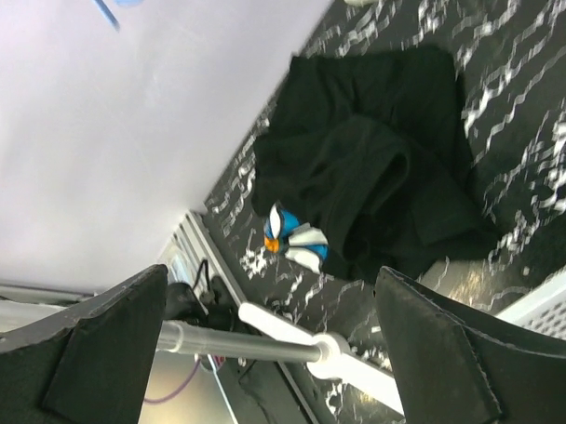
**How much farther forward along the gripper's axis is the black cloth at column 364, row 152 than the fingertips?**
Around 21.1 centimetres.

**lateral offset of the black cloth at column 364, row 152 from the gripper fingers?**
Right by 9.6 centimetres.

